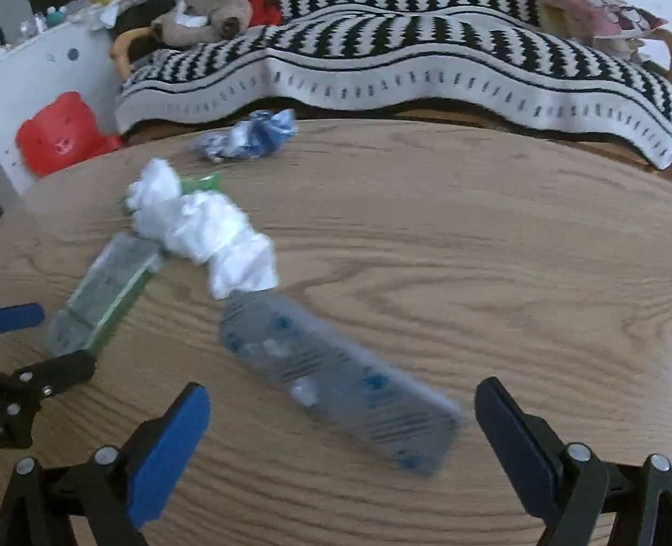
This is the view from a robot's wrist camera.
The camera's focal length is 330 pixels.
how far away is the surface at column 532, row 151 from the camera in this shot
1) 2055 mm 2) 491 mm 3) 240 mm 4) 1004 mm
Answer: 3
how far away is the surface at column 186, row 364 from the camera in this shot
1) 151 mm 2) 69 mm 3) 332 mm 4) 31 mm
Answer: 1
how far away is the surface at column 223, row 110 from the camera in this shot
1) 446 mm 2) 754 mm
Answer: 2
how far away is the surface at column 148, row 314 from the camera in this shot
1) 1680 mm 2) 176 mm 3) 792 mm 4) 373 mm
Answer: 2
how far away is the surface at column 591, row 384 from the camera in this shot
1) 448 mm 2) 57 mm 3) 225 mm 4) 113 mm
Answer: 4
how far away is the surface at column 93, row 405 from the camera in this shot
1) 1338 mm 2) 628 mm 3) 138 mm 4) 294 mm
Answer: 3
